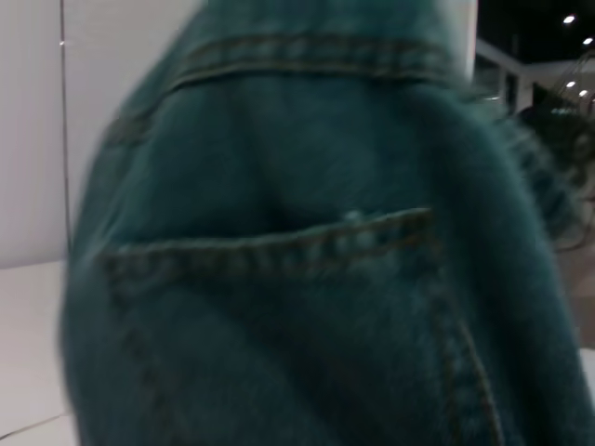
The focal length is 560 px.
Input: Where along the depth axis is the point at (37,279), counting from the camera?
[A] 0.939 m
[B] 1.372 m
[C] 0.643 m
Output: [A] 0.939 m
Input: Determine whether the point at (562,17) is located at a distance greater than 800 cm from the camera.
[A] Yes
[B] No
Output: [B] No
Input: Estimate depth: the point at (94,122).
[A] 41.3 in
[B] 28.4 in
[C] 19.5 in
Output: [A] 41.3 in
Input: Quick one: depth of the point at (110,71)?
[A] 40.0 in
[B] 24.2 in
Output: [A] 40.0 in
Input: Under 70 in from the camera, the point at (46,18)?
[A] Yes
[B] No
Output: [A] Yes
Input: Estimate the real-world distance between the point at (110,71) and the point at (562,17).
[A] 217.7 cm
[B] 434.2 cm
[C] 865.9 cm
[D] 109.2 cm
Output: [B] 434.2 cm
